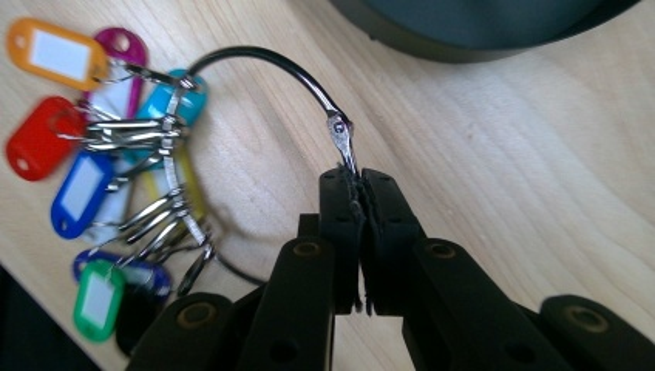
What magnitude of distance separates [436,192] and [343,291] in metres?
0.085

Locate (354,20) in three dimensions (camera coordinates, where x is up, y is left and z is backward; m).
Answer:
(0.064, -0.011, -0.131)

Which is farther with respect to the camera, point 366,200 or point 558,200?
point 558,200

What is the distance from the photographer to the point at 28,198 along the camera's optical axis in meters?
0.155

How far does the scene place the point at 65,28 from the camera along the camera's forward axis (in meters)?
0.139

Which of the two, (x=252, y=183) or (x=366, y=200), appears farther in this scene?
(x=252, y=183)

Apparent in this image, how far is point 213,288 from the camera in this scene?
16.3 cm

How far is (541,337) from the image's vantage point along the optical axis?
0.049 meters

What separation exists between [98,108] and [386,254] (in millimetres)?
139

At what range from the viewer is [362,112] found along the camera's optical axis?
143 mm

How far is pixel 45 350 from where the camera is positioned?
0.582 feet

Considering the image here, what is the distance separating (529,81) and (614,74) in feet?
0.114

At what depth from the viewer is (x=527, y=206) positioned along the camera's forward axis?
150 millimetres

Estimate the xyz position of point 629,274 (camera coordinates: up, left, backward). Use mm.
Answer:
(-42, -141, -156)

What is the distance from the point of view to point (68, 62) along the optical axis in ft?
0.446

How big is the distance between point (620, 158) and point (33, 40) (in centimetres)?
25.1
